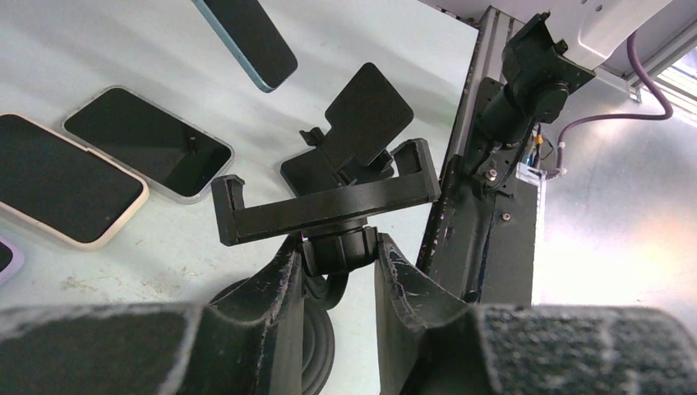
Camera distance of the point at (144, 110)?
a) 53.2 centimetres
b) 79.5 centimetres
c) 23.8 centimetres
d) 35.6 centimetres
d)
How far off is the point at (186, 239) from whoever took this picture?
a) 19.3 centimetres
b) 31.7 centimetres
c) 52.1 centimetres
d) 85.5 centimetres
b)
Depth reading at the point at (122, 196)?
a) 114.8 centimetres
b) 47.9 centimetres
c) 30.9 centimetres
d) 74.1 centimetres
c)
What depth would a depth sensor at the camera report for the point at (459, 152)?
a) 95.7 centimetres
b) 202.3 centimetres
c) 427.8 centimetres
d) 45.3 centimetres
d)
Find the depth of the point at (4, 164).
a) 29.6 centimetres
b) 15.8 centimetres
a)
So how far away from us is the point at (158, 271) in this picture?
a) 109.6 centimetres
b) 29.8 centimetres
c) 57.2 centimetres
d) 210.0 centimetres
b)
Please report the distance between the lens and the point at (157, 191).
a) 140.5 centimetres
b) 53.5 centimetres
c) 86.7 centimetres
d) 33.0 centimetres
d)
